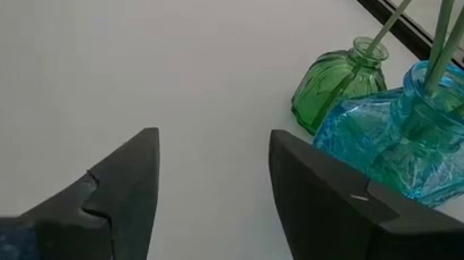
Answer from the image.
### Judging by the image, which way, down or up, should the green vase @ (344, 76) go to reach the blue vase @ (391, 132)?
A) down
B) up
A) down

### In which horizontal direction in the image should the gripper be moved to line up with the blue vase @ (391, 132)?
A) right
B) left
A) right

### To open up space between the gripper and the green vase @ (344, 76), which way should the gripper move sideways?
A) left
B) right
A) left

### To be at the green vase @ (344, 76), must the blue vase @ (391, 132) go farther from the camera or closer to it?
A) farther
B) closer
A) farther

